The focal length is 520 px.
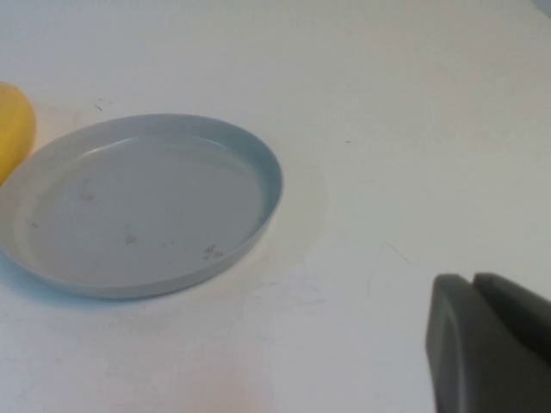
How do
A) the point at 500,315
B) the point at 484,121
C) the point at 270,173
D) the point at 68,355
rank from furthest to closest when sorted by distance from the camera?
the point at 484,121
the point at 270,173
the point at 68,355
the point at 500,315

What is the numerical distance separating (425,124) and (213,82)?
7.96 inches

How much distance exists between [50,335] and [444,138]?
12.63 inches

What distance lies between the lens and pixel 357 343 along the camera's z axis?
0.922 feet

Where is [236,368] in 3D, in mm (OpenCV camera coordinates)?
(-20, 79, 272)

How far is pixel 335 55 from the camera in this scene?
0.540 m

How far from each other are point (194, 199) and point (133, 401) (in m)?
0.149

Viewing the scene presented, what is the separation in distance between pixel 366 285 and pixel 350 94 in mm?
230

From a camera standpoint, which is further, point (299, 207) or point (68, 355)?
point (299, 207)

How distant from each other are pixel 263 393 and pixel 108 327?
0.096 metres

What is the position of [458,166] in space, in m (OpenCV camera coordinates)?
(0.139, -0.039, 0.396)

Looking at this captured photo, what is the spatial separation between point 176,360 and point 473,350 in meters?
0.217

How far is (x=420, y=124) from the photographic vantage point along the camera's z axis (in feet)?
1.444

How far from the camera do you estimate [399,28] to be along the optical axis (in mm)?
584

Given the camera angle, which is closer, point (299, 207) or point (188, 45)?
point (299, 207)

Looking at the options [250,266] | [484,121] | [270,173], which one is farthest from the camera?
[484,121]

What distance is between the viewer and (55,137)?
0.439 meters

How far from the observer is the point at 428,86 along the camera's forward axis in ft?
1.599

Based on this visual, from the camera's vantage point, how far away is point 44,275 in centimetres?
31.1

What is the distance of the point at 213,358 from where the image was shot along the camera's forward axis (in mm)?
277

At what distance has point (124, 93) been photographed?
1.608 ft

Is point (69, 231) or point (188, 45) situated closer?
point (69, 231)

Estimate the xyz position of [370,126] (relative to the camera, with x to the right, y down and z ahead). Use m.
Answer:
(0.081, -0.077, 0.440)
